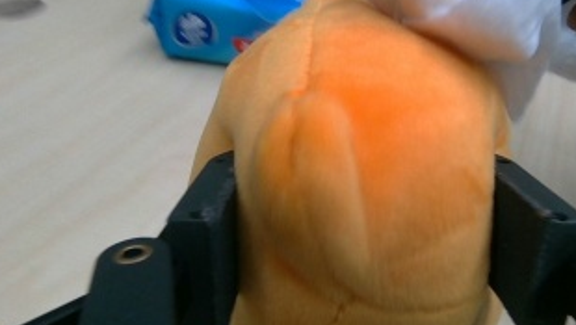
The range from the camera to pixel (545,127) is 11.5 inches.
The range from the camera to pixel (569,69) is 4.4 inches.
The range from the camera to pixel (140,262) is 2.5 inches.
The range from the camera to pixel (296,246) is 2.9 inches.
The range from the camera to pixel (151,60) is 13.4 inches.
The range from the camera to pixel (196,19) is 12.1 inches.
